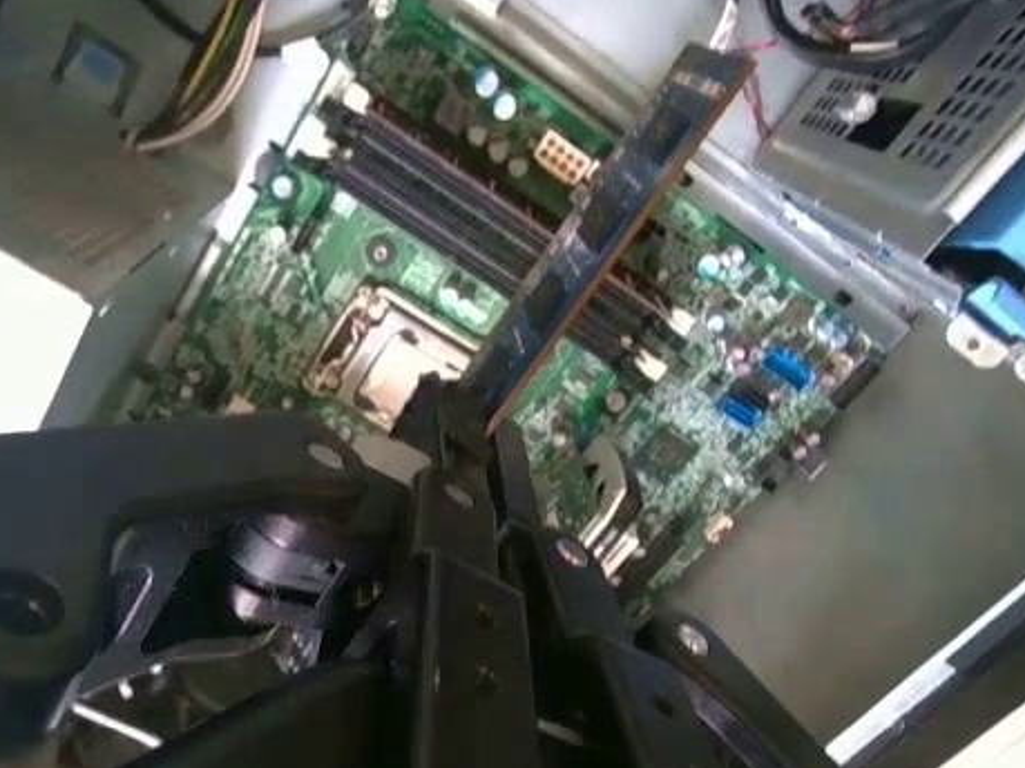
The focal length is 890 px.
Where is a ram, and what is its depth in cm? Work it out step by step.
Pixel: (619, 197)
Opposite edges: (476, 396), (726, 51)
Span in the image = sqrt((726 - 476)**2 + (396 - 51)**2) = 426 px
Real span ~ 6.9 cm
Distance = focal length * real span / span in the image = 890 * 6.9 / 426 = 14.4 cm
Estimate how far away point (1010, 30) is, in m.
0.224
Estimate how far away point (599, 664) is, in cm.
9.4
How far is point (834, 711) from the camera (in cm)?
29.5
